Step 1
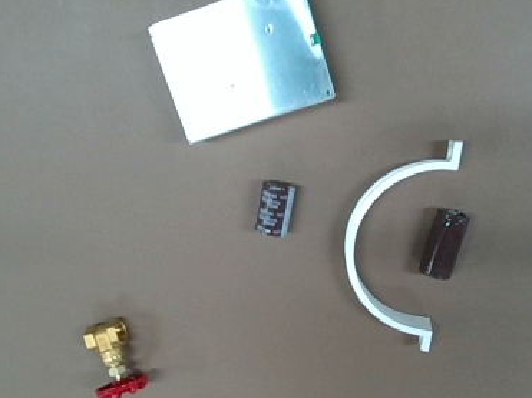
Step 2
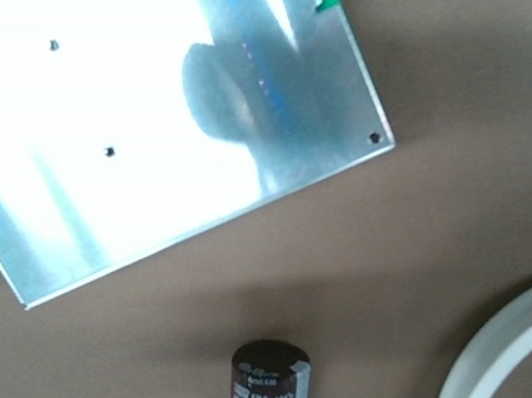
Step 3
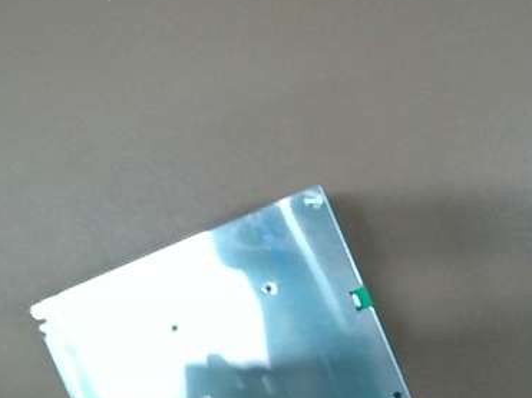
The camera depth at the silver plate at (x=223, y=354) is 22.6 cm.
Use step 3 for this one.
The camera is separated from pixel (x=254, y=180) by 26.8 cm.
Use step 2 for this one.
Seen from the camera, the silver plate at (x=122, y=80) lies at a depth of 16.5 cm.
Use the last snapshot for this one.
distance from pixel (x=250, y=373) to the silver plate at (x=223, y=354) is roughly 1.4 cm
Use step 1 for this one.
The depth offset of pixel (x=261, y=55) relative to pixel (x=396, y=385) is -8.8 cm.
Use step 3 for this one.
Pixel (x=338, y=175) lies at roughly 26.6 cm from the camera.
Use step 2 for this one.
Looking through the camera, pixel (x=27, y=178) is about 17.2 cm away.
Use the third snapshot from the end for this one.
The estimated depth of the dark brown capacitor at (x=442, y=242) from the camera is 48.7 cm.
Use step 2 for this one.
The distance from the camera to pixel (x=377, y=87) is 19.9 cm.
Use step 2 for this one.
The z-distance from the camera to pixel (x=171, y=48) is 16.2 cm.
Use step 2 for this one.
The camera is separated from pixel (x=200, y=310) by 22.0 cm.
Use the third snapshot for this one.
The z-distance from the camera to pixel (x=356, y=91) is 26.8 cm.
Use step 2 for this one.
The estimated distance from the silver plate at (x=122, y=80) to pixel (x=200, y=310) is 9.7 cm.
